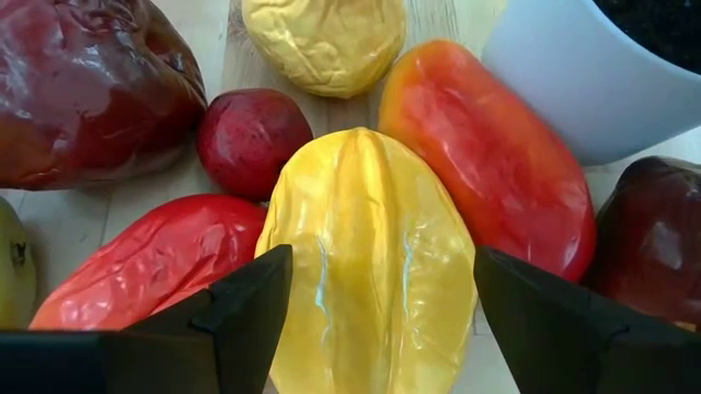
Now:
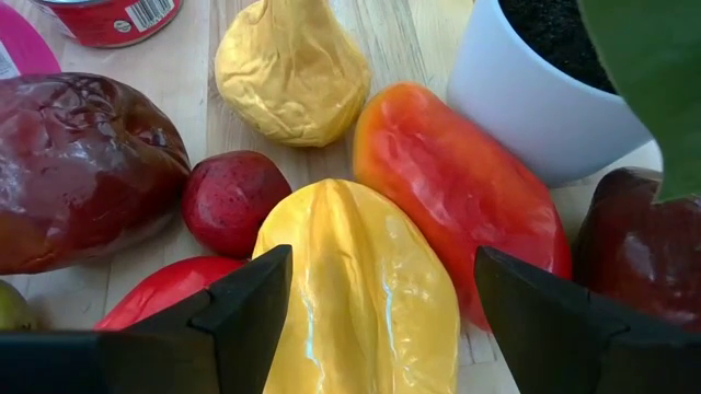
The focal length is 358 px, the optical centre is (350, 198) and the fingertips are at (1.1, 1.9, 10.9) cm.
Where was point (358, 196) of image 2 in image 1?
[389, 149]
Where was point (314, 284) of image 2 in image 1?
[334, 229]
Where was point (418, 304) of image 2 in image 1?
[437, 268]
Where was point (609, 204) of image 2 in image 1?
[637, 190]
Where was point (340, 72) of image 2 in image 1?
[380, 17]
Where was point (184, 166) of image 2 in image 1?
[202, 98]
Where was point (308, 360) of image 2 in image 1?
[316, 307]
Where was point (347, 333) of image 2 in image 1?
[363, 283]
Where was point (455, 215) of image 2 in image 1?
[487, 179]
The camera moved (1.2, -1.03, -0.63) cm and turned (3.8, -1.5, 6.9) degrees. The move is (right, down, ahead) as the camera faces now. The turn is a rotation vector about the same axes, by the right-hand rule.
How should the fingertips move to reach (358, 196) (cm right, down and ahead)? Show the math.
In image 1: (389, 149)
Lens distortion: small
With the camera's turn undone = (389, 149) rotated by (-3.8, 1.5, -6.9) degrees = (393, 168)
Shift in x = 393 - 358 = 35 px
Pixels from centre = 393 - 350 = 43 px
Depth = (focal length × move right - pixels from centre × move ahead) / shift = (358 × 1.2 - 43 × (-0.63)) / 35 = (429.6 - (-27.09)) / 35 = 456.69 / 35 = 13.0 cm
Right of the camera = (x - centre x) × depth / focal length = (358 - 350) × 13.0 / 358 = 0.3 cm
Down from the camera = (y - centre y) × depth / focal length = (196 - 198) × 13.0 / 358 = -0.1 cm
Offset = (right, down, depth) - fingertips = (0.3, -0.1, 13.0) - (1.1, 1.9, 10.9) = (-0.8, -2.0, 2.1) cm
Between the fingers? no
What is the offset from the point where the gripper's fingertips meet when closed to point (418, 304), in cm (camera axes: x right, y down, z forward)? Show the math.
In image 1: (437, 268)
Lens distortion: small
With the camera's turn undone = (437, 268) rotated by (-3.8, 1.5, -6.9) degrees = (458, 282)
Shift in x = 458 - 418 = 40 px
Pixels from centre = 458 - 350 = 108 px
Depth = (focal length × move right - pixels from centre × move ahead) / shift = (358 × 1.2 - 108 × (-0.63)) / 40 = (429.6 - (-68.04)) / 40 = 497.64 / 40 = 12.4 cm
Right of the camera = (x - centre x) × depth / focal length = (418 - 350) × 12.4 / 358 = 2.4 cm
Down from the camera = (y - centre y) × depth / focal length = (304 - 198) × 12.4 / 358 = 3.7 cm
Offset = (right, down, depth) - fingertips = (2.4, 3.7, 12.4) - (1.1, 1.9, 10.9) = (1.3, 1.8, 1.5) cm
Between the fingers? no
